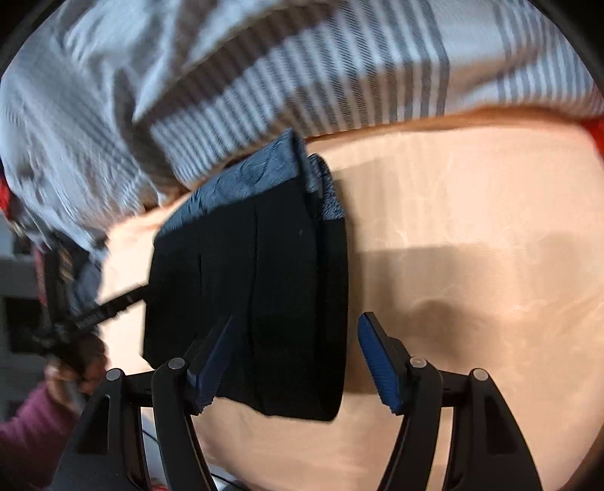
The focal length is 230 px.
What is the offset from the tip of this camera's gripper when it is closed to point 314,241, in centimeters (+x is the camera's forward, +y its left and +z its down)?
(1.0, -0.8, -4.5)

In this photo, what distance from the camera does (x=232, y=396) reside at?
148 millimetres

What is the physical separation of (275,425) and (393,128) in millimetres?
309

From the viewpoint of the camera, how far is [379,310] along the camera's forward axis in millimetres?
168

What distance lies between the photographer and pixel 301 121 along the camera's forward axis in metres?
0.179

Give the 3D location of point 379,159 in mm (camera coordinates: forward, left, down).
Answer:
(185, -72, -85)

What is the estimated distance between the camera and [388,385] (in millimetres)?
68

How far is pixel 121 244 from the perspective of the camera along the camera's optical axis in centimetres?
42.5

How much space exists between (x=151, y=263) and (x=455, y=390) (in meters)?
0.331

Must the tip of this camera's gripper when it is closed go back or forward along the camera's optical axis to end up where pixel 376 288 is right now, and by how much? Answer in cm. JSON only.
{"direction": "forward", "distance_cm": 4.2}

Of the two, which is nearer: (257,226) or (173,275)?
(257,226)

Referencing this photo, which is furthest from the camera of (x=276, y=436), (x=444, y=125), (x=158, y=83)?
(x=276, y=436)

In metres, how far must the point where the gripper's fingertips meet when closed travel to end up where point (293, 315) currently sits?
0.006

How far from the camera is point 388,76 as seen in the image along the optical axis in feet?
0.386

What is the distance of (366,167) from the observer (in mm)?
191

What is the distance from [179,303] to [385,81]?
0.888 feet

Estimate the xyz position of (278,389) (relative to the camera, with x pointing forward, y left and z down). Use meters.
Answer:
(0.125, 0.012, 0.081)

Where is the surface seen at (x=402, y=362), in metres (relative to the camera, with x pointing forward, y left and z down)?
(0.072, -0.038, 0.039)

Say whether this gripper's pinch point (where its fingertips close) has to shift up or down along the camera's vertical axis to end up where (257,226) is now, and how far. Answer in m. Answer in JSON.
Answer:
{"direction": "up", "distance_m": 0.058}

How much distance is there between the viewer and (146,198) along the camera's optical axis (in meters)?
0.321

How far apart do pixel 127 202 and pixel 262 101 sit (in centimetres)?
32.1

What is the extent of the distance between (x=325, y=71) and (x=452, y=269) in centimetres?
16.9

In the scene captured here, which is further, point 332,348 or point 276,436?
point 276,436

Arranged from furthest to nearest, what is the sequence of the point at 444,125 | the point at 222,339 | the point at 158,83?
the point at 444,125
the point at 158,83
the point at 222,339

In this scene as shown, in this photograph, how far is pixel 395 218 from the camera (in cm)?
17.3

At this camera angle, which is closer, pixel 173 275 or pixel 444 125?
pixel 444 125

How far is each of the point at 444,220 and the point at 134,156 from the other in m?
0.336
